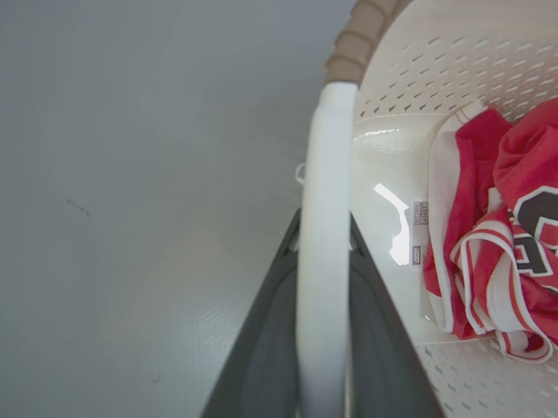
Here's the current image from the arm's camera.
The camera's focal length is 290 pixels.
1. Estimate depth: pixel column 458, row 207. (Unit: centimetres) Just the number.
17
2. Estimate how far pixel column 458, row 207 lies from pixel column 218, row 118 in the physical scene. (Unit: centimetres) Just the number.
19
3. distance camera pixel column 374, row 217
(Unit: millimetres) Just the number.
213
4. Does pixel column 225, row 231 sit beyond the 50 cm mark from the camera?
No
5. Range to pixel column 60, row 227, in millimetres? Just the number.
246
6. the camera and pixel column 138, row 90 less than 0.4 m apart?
Yes
